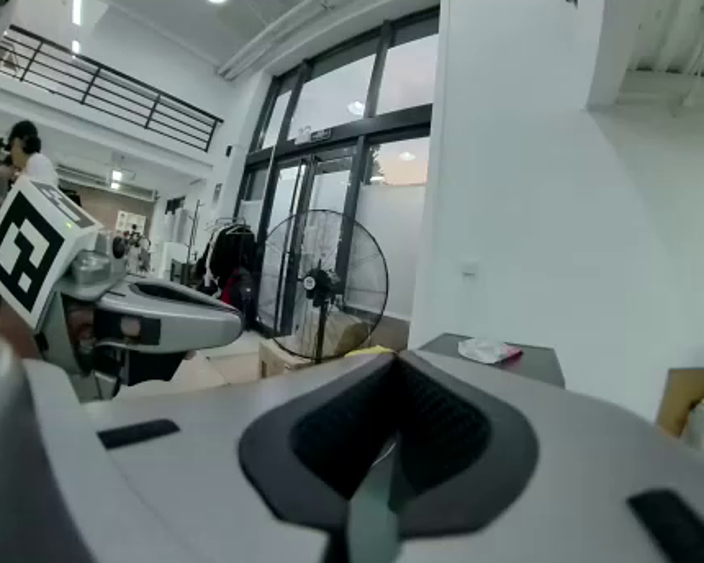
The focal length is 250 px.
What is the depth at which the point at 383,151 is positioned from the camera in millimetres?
2393

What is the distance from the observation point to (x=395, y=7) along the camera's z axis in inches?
80.07

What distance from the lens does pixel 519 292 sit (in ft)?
4.282

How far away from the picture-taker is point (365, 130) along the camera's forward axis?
241.7 cm

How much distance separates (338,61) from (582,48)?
3.492 m

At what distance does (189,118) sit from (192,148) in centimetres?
63.7

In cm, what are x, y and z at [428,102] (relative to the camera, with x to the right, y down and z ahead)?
(74.1, -183.9, 201.9)

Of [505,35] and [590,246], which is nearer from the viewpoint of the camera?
[590,246]

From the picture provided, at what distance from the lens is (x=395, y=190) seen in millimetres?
2273

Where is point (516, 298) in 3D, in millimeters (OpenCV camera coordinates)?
(1000, 141, 1320)

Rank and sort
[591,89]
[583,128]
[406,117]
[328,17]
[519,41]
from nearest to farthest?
[591,89] → [583,128] → [519,41] → [406,117] → [328,17]

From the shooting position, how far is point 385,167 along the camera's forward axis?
93.25 inches

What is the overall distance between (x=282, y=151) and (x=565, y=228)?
3719 millimetres

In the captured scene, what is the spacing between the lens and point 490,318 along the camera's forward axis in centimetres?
142.9

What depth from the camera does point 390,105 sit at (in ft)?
7.680

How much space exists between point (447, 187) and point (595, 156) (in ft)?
3.414

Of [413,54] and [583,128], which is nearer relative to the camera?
[583,128]

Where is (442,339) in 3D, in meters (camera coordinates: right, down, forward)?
(0.468, 0.319, 1.245)

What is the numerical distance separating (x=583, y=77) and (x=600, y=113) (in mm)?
338

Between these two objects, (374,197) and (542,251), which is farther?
(374,197)

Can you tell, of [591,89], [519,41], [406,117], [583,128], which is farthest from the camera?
[406,117]

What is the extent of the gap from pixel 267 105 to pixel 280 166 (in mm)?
1711

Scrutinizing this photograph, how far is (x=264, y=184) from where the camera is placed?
3743 mm
